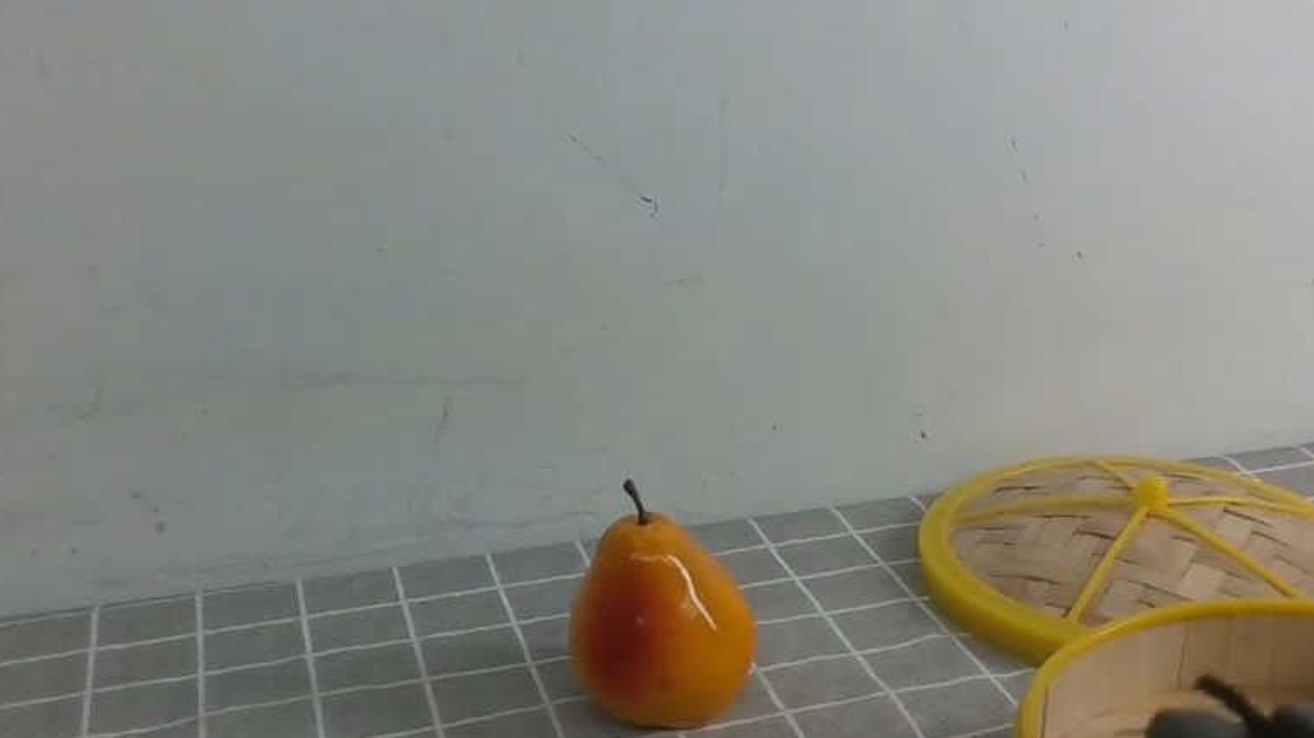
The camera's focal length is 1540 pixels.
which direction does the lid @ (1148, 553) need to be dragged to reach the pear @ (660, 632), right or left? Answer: Left.
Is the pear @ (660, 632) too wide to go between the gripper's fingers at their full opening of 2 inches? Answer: Yep.
